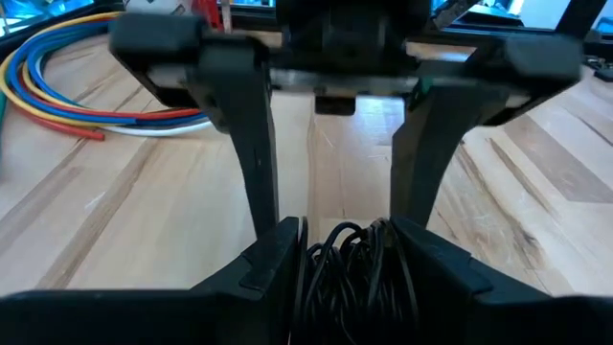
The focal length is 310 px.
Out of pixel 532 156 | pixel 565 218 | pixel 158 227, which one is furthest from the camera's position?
pixel 532 156

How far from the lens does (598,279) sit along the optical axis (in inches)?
5.19

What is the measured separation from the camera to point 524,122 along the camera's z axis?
21.9cm

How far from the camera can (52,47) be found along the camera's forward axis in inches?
9.58

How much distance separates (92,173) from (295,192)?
98 mm

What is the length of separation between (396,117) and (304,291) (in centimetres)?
15.7

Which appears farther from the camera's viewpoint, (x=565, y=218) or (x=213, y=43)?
(x=565, y=218)

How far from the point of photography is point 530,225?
0.493ft

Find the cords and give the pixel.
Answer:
[350, 261]

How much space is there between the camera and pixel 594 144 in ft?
0.67

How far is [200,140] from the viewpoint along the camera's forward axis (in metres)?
0.17

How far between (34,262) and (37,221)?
0.02m

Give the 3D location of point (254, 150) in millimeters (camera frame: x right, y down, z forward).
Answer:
(-19, -8, 107)

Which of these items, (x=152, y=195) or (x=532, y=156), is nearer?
(x=152, y=195)

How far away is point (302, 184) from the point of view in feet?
0.51

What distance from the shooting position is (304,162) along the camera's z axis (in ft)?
0.55

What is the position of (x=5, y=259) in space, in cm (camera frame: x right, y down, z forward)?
(-11.3, 3.1, 11.5)

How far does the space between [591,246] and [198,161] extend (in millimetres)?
195
